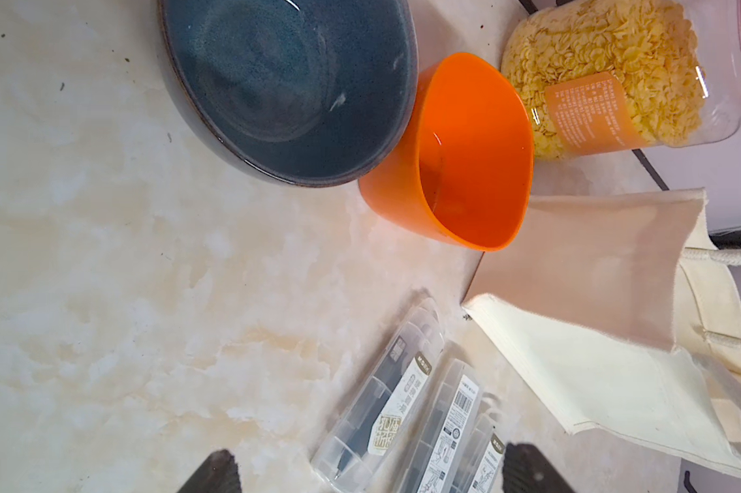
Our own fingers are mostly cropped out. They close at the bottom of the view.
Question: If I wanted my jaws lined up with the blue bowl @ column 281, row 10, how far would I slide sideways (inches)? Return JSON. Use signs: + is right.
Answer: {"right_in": -2.0}

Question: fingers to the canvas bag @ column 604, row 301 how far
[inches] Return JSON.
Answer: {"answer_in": 10.2}

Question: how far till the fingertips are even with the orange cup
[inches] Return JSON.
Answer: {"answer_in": 10.5}

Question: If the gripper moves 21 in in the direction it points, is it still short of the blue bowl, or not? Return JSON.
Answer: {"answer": false}

